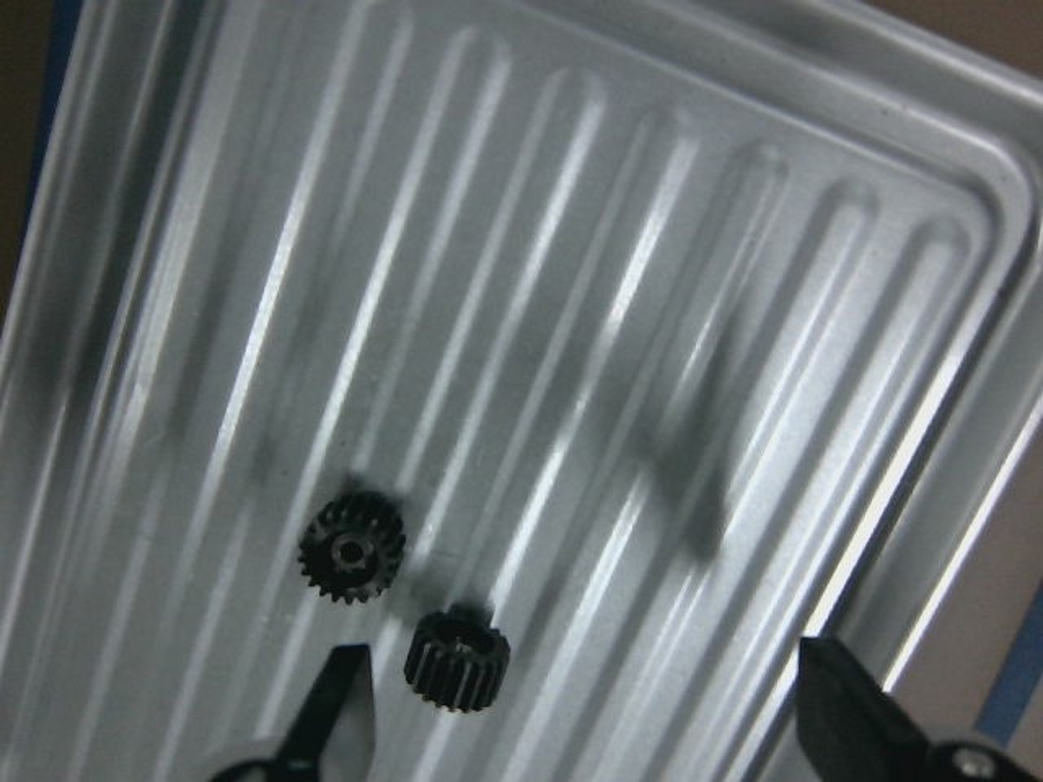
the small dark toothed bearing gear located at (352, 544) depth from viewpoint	15.9 centimeters
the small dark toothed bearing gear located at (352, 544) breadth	2.1 centimeters
